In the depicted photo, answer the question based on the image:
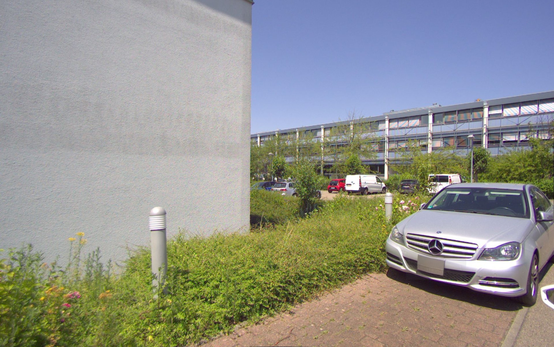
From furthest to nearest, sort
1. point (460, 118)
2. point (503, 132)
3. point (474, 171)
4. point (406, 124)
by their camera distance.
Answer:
1. point (406, 124)
2. point (460, 118)
3. point (503, 132)
4. point (474, 171)

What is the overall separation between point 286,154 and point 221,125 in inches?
1651

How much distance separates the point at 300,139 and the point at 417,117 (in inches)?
848

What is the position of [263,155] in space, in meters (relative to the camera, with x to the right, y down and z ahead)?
(-2.55, -3.11, 46.50)

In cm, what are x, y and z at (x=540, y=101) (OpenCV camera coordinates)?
(2761, -752, 3000)

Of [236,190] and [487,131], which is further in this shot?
[487,131]

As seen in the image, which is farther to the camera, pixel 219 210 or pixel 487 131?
pixel 487 131

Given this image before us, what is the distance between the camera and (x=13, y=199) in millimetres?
5087

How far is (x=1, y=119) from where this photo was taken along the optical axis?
4.98m

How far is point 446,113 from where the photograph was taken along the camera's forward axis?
37988mm

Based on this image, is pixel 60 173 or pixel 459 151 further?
pixel 459 151

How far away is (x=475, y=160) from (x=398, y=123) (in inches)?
799

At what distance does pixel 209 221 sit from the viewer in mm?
7593

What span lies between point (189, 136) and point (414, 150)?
3177 centimetres

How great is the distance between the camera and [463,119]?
115ft

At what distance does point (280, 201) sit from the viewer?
17.1 meters

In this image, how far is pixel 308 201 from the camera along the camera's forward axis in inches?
589

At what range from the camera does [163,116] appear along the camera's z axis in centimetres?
675

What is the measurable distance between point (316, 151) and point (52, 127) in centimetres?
4192

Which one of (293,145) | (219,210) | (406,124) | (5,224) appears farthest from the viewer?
(293,145)

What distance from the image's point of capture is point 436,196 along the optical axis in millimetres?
5795

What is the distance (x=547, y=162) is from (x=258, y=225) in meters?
24.3

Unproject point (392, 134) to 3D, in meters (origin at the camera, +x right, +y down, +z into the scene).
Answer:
(16.55, -5.74, 41.59)
